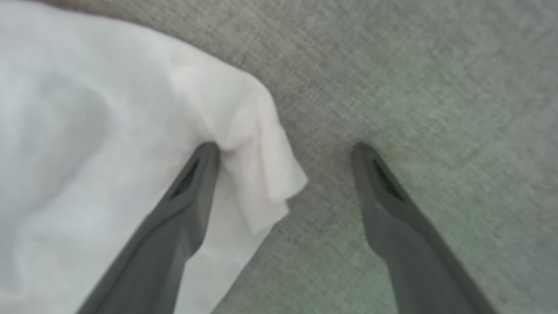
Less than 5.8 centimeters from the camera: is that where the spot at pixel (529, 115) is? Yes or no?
No

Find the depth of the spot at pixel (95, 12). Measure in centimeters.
About 7.7 centimeters

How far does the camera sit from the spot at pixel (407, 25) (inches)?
About 3.1 inches

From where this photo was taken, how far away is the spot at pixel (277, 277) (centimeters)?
About 11.1 centimeters

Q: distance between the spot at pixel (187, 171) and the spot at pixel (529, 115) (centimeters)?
About 9.3 centimeters

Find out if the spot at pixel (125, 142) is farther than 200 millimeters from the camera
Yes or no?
No

